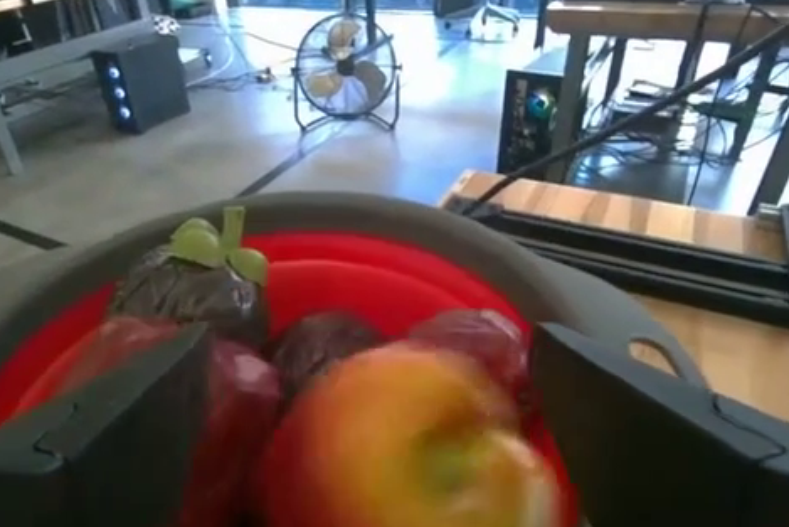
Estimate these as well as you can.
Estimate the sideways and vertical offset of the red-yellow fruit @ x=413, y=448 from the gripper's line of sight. Right: 0.4 cm and down: 0.8 cm.
